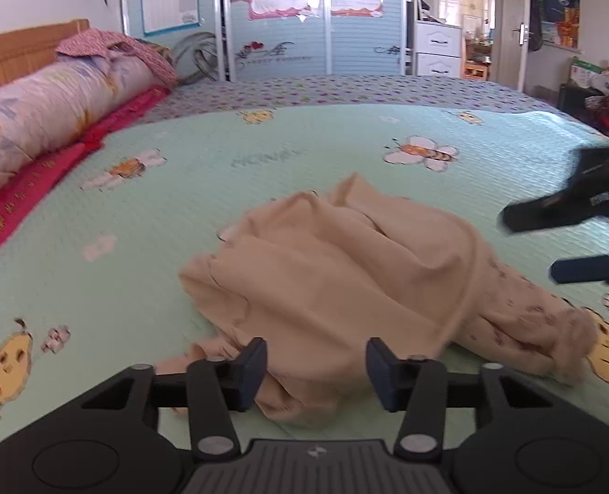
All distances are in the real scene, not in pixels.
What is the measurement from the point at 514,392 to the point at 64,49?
48.53 inches

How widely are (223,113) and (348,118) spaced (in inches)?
14.04

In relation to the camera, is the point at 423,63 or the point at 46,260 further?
the point at 423,63

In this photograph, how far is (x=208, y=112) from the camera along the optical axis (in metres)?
0.96

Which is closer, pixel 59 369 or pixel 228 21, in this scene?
pixel 59 369

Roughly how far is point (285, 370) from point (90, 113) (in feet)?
3.10

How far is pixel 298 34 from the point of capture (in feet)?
6.70

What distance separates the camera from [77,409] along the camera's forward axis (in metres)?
0.06

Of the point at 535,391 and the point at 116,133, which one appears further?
the point at 116,133

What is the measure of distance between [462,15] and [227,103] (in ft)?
14.58

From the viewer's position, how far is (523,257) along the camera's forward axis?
322 millimetres

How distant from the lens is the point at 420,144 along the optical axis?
2.050 ft

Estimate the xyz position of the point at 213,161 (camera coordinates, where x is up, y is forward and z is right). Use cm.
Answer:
(15.2, 58.9, -16.3)

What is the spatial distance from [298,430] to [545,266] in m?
0.30

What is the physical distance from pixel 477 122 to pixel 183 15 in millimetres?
2108

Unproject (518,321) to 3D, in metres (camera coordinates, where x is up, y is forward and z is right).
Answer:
(-0.051, 0.201, 0.147)

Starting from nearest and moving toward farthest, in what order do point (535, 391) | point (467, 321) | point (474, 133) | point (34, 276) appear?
1. point (535, 391)
2. point (467, 321)
3. point (34, 276)
4. point (474, 133)

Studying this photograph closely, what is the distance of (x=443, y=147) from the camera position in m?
0.61

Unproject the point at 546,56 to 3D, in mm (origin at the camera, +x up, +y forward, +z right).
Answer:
(1626, 2014, 1991)

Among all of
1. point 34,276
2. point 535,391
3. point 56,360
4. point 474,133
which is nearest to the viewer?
point 535,391

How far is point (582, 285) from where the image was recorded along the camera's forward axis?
277mm

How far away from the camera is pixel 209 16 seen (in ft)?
6.25

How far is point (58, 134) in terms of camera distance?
2.094ft
